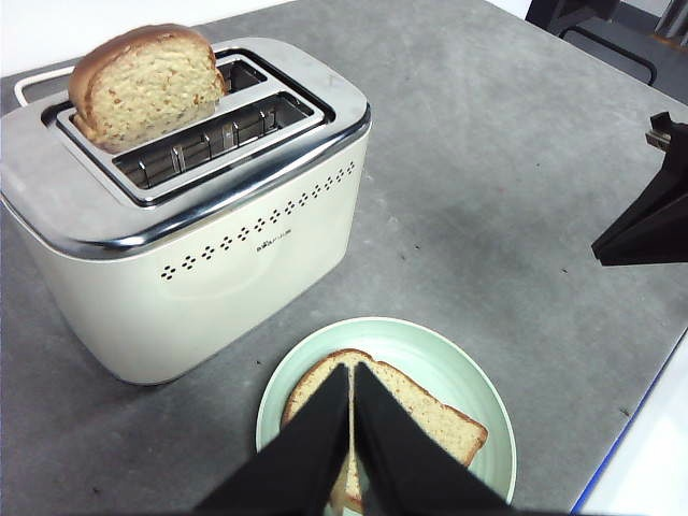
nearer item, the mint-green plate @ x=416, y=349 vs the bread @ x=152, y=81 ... the bread
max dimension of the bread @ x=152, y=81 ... 3.9 inches
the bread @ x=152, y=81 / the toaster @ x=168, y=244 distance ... 4.9 inches
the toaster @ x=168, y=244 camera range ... 11.0 inches
